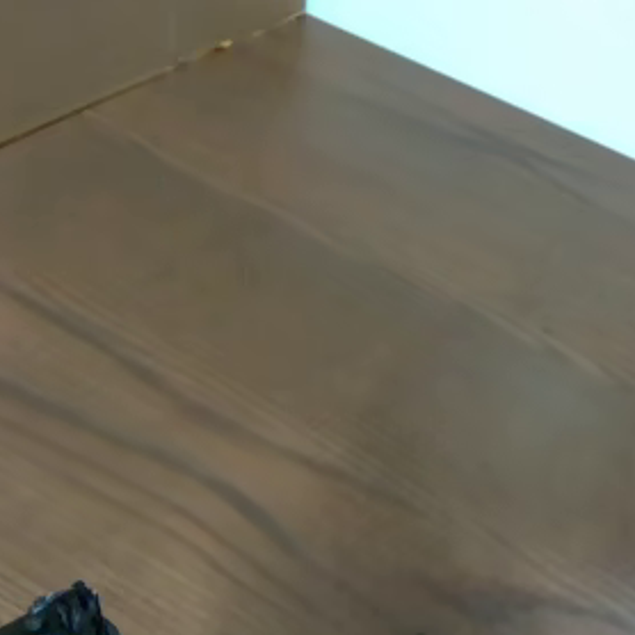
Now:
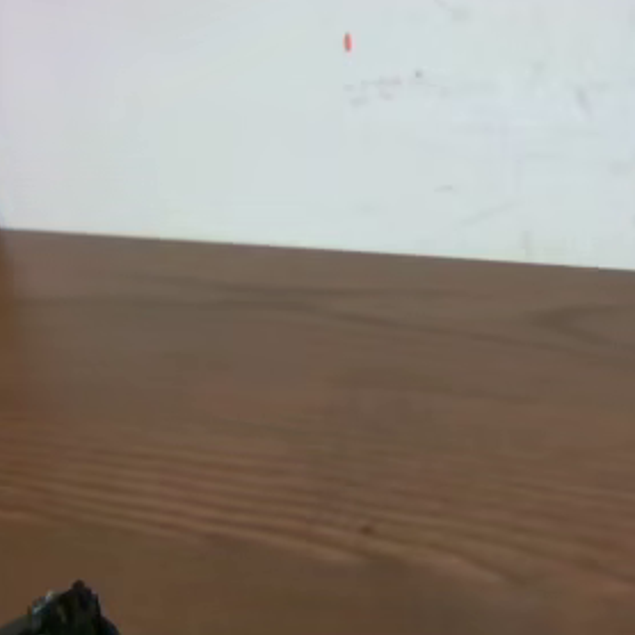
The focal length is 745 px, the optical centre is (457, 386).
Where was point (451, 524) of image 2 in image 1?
[595, 346]
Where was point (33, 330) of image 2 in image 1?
[343, 118]
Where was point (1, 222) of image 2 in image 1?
[309, 9]
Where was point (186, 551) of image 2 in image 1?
[446, 307]
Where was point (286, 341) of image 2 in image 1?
[511, 188]
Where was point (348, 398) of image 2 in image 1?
[547, 245]
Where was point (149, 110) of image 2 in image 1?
out of view
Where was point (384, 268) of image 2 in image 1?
[586, 151]
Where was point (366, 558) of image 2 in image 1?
[544, 347]
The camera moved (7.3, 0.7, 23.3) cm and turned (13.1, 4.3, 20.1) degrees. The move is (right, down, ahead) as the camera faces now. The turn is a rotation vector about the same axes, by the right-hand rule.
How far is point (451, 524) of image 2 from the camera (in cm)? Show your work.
Match in image 1: (595, 346)
Lens distortion: small
Corrected for the turn = (595, 346) rotated by (-13.1, -4.3, -20.1) degrees = (547, 478)
Disparity in x = 547 - 451 = 96 px
Pixels from centre = 547 - 457 = 90 px
Depth = (focal length × move right - pixels from centre × move ahead) / disparity = (745 × 7.3 - 90 × 23.3) / 96 = (5438.5 - 2097) / 96 = 3341.5 / 96 = 34.8 cm
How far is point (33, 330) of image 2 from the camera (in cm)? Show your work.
Match in image 1: (343, 118)
Lens distortion: small
Corrected for the turn = (343, 118) rotated by (-13.1, -4.3, -20.1) degrees = (238, 355)
Disparity in x = 238 - 33 = 205 px
Pixels from centre = 238 - 457 = -219 px
Depth = (focal length × move right - pixels from centre × move ahead) / disparity = (745 × 7.3 - (-219) × 23.3) / 205 = (5438.5 - (-5102.7)) / 205 = 10541.2 / 205 = 51.4 cm
